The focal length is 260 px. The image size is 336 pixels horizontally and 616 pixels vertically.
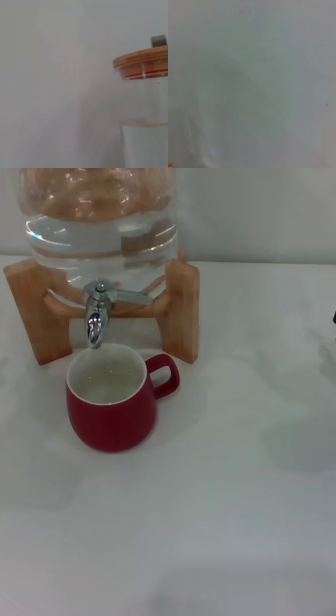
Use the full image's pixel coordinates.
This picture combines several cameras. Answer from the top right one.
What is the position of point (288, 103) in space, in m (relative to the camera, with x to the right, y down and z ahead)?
(0.053, 0.029, 0.375)

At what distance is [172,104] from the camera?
46.6 centimetres

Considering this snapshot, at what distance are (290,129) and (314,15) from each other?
16.2cm

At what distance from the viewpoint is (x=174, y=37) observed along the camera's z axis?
443mm

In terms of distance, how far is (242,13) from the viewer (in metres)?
0.387

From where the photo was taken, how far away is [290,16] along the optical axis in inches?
14.10

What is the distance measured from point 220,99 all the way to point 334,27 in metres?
0.203

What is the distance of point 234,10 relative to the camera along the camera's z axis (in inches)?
15.41

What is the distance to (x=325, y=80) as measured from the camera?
351 millimetres

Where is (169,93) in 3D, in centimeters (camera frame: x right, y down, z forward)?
(-15.0, 1.8, 46.5)

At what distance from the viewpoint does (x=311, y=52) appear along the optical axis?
353 millimetres

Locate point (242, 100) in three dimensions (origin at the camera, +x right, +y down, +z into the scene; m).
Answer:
(-0.014, 0.026, 0.404)

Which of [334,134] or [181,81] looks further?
[181,81]

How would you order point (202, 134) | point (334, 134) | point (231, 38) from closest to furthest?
point (334, 134), point (231, 38), point (202, 134)

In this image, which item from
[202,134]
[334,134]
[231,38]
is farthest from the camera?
[202,134]

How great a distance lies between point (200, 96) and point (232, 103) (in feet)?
0.204

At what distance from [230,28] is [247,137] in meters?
0.173

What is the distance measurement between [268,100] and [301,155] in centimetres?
9.1

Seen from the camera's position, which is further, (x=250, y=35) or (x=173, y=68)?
(x=173, y=68)

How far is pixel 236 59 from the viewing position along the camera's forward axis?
1.311ft

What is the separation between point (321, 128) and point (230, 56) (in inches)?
6.76

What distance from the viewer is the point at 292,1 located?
355 millimetres
